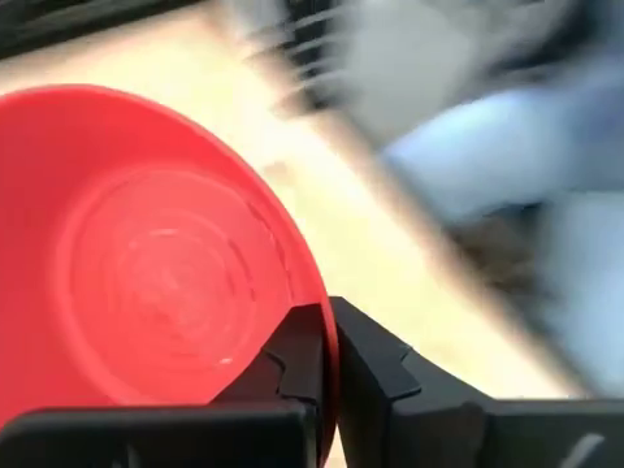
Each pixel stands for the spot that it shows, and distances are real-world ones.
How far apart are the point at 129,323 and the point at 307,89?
1.210 ft

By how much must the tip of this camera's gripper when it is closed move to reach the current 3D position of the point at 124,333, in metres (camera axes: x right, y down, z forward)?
(-0.067, 0.015, 0.032)

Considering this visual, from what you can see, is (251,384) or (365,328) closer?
(251,384)

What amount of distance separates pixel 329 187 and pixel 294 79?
15.1 cm

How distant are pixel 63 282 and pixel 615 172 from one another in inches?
30.62

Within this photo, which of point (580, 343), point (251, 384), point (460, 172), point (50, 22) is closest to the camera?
point (251, 384)

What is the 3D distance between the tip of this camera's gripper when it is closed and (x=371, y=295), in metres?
0.236

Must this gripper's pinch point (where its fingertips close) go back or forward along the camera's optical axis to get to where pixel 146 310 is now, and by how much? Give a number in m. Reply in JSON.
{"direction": "forward", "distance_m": 0.030}

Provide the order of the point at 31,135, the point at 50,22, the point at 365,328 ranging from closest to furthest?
the point at 365,328 < the point at 31,135 < the point at 50,22

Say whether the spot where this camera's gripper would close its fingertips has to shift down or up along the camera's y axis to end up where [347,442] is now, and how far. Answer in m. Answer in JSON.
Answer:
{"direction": "down", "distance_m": 0.021}

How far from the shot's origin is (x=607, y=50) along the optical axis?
24.54 inches

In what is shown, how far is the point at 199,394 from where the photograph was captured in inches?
5.49

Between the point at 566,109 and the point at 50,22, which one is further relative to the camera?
the point at 566,109

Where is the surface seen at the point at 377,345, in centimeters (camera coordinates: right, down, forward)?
(1.2, 2.0, 7.8)

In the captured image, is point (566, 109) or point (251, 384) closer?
point (251, 384)

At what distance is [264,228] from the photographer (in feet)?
0.412

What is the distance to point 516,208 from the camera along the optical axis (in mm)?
784

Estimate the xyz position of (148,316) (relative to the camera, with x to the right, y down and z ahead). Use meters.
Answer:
(-0.056, 0.028, 0.140)

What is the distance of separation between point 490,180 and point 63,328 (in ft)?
2.360

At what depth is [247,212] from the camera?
12.6 cm

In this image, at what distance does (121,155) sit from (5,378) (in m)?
0.083

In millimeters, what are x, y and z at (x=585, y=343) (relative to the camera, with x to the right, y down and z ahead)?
(380, 154, 613)

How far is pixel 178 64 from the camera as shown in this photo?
1.471 feet

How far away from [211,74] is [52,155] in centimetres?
35.9

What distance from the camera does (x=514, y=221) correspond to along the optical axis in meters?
0.767

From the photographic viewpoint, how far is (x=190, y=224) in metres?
0.132

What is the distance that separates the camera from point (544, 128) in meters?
0.723
